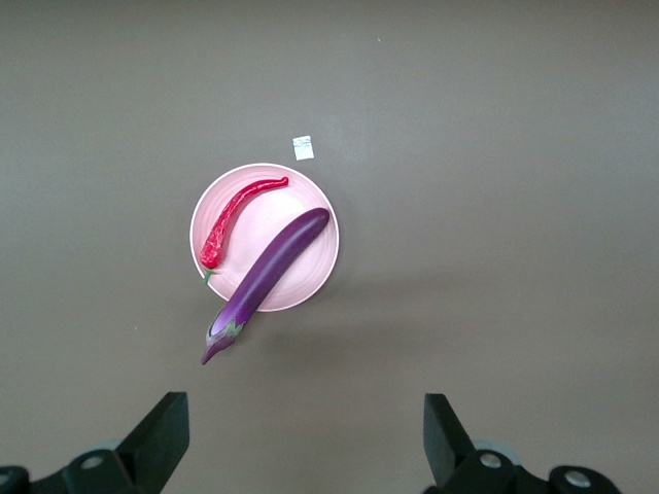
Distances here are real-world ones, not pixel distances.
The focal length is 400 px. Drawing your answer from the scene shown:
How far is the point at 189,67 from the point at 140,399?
1.559 feet

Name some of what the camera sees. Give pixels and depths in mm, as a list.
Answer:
- small white tag (303, 147): 540 mm

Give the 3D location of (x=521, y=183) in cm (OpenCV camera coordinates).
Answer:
(26.0, -9.3, 54.7)

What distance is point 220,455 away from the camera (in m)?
0.593

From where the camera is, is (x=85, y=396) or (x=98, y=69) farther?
(x=85, y=396)

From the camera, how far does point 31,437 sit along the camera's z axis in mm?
588

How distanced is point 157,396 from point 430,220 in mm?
470

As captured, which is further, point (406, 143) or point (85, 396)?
point (85, 396)

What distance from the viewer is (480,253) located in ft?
1.830

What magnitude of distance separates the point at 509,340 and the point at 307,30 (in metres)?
0.511

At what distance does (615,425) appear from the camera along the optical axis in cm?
58.9

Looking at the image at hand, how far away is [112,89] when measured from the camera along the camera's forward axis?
1.739ft

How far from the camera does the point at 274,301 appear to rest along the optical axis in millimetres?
544

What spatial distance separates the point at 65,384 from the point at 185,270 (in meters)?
0.251

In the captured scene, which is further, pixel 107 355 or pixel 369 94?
pixel 107 355

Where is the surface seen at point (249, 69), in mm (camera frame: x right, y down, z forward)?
(-110, -242, 528)

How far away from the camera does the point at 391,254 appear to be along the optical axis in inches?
21.96

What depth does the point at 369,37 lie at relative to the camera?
52.4 cm
